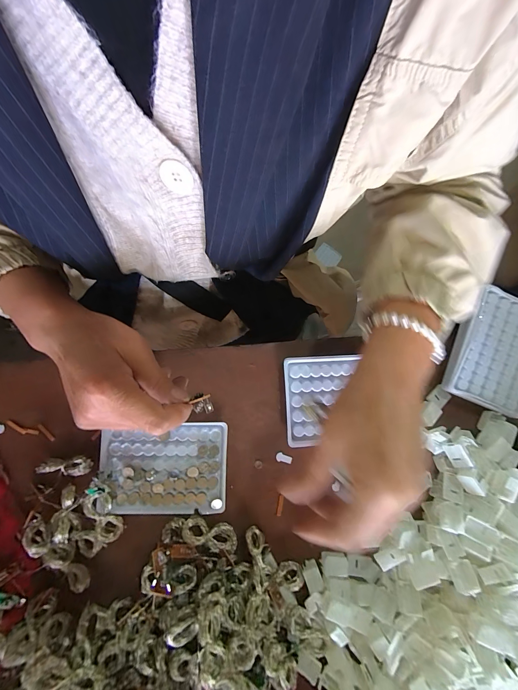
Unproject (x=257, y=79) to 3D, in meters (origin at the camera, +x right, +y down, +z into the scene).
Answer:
(-0.001, -0.141, 0.149)

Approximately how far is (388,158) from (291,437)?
0.256 m

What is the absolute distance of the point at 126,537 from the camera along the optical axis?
0.289 m

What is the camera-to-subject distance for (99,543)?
27.9 cm

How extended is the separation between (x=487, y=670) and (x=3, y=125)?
570mm

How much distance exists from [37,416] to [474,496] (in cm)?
46.9

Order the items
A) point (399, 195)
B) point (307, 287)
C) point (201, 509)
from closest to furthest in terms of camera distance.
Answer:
point (399, 195), point (201, 509), point (307, 287)

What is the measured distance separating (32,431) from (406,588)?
0.418 meters

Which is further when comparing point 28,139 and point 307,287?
point 307,287

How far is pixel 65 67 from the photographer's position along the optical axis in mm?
158

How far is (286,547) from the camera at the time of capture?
30.4 cm

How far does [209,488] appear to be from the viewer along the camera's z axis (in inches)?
11.68

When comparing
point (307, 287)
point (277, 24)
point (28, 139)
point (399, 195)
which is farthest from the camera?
point (307, 287)

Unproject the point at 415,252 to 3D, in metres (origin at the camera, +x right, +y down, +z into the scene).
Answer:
(0.126, -0.075, 0.228)

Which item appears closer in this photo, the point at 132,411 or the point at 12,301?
the point at 132,411

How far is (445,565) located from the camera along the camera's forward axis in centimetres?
28.0

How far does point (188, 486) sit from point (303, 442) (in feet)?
0.426

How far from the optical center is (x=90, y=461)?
11.12 inches

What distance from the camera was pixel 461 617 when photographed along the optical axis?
27.1 cm

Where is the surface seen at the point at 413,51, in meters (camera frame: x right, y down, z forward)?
(0.079, -0.151, 0.144)

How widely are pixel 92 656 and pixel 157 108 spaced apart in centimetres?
43.9

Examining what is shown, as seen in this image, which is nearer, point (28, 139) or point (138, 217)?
point (28, 139)

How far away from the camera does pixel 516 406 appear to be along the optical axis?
1.050 ft
